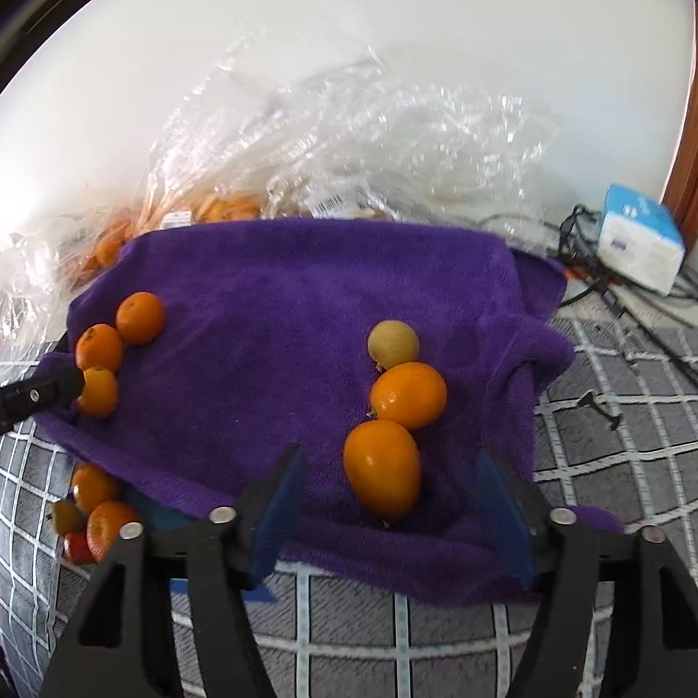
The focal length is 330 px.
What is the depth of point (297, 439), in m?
0.157
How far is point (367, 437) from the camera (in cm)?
12.9
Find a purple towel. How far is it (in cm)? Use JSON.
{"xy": [290, 300], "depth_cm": 21.8}
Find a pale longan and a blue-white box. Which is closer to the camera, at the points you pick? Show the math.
Pale longan: pixel (392, 343), depth ≈ 16.8 cm
Blue-white box: pixel (638, 247), depth ≈ 23.0 cm
Compare the depths: 16.8 < 23.0
Closer to the camera: pale longan
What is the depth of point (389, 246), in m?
0.225
